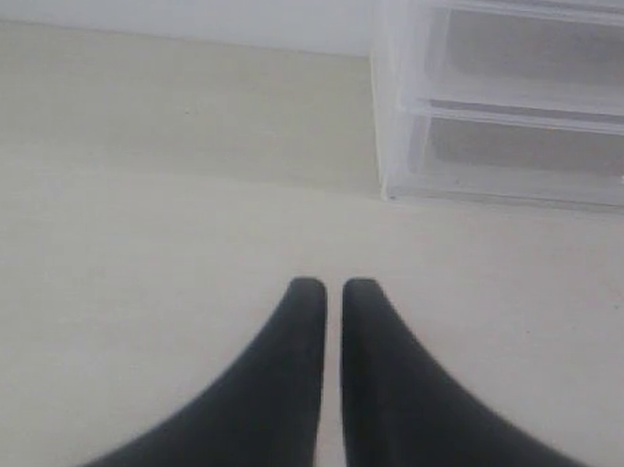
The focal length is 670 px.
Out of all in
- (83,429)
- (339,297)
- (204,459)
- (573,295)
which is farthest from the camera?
(573,295)

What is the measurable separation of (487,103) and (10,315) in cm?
30.2

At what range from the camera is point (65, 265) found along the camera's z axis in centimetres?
39.3

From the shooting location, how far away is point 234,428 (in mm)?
70

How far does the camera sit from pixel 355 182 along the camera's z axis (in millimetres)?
485

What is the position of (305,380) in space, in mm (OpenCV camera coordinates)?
(-1, 18, 83)

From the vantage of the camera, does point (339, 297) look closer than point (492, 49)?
Yes

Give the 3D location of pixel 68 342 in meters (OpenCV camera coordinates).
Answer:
(-0.120, 0.053, 0.348)

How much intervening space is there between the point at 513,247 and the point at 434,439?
387 mm

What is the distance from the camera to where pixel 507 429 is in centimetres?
7.1

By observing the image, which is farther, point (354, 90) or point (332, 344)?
point (354, 90)

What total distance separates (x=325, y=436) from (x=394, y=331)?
23.6 cm

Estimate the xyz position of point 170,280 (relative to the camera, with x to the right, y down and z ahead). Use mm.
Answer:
(-80, 26, 389)

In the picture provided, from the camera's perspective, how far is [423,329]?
37.1cm

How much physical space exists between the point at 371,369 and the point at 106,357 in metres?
0.28

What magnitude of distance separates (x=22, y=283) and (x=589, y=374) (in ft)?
1.00

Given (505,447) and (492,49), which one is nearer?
(505,447)

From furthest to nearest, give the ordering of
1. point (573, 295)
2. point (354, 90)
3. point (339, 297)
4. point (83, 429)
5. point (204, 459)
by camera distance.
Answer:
point (354, 90), point (573, 295), point (83, 429), point (339, 297), point (204, 459)

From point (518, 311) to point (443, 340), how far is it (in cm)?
5.4

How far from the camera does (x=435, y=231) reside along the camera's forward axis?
1.454 feet

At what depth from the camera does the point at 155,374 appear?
0.34m

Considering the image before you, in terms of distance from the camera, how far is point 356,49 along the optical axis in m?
0.66

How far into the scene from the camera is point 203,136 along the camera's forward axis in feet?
1.71
